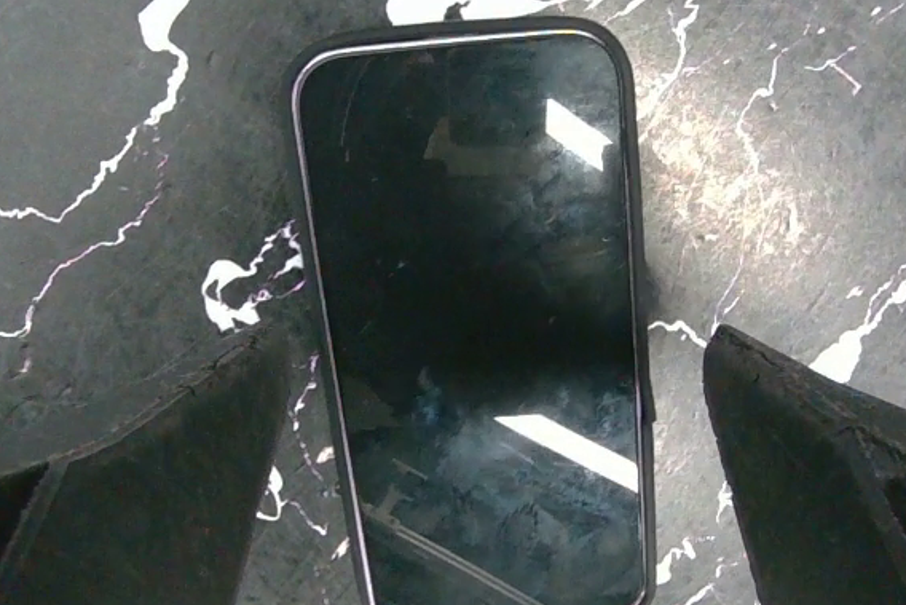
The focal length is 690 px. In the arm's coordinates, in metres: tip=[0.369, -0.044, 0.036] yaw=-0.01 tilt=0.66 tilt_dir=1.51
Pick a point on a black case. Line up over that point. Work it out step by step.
Black case: at (472, 332)
Going straight down, the gripper lands at: (494, 331)
Offset right in the picture ≈ -0.005 m
Offset up in the picture ≈ -0.001 m
Picture right, in the arm's axes = (cos(yaw), sin(yaw)) = (cos(-0.01), sin(-0.01)) = (1.000, -0.010)
Picture up, in the arm's axes = (-sin(yaw), cos(yaw)) = (0.010, 1.000)
Move = offset right * picture right + offset up * picture up = -0.005 * (1.000, -0.010) + (-0.001) * (0.010, 1.000) = (-0.005, -0.001) m
New position = tip + move = (0.369, -0.044) + (-0.005, -0.001) = (0.364, -0.045) m
Length of the move = sqrt((-0.005)^2 + (-0.001)^2) = 0.005 m
Already lined up (within 0.02 m)? 0.005 < 0.02, so yes
